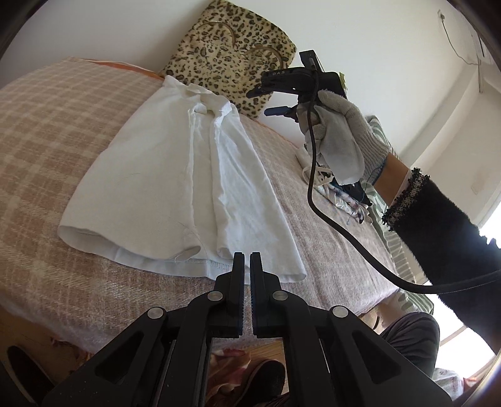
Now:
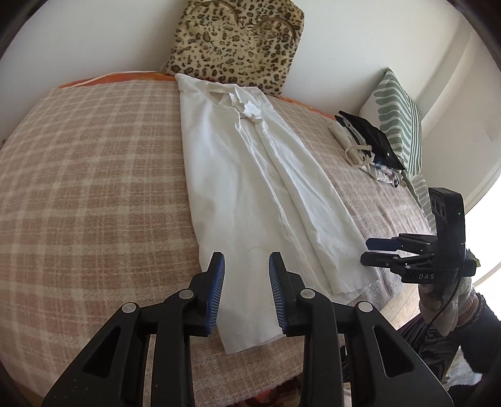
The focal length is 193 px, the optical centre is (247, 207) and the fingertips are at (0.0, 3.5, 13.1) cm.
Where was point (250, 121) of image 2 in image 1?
[208, 116]
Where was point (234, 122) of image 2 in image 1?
[188, 108]
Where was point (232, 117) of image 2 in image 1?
[190, 106]
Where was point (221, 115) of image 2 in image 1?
[183, 103]
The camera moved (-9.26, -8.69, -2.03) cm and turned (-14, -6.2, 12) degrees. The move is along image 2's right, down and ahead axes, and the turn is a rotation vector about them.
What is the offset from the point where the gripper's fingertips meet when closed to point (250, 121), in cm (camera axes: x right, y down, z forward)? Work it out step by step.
Same point in image 1: (208, 116)
Lens distortion: too large to triangulate
Depth by eye ≈ 31.8 cm
Right of the camera ≈ 0.6 cm
Down from the camera ≈ -15.1 cm
From the fingertips = (right, down, depth) - fingertips = (0.6, -15.1, 31.8) - (0.0, 3.5, 13.1) = (0.6, -18.6, 18.7) cm
Would closing now pinch that exact spot? no
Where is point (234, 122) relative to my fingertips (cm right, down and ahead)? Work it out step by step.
Same point in image 1: (188, 108)
Lens distortion: too large to triangulate
Depth by eye ≈ 28.4 cm
Right of the camera ≈ -2.1 cm
Down from the camera ≈ -13.5 cm
From the fingertips = (right, down, depth) - fingertips = (-2.1, -13.5, 28.4) - (0.0, 3.5, 13.1) = (-2.1, -17.0, 15.3) cm
Would closing now pinch that exact spot? no
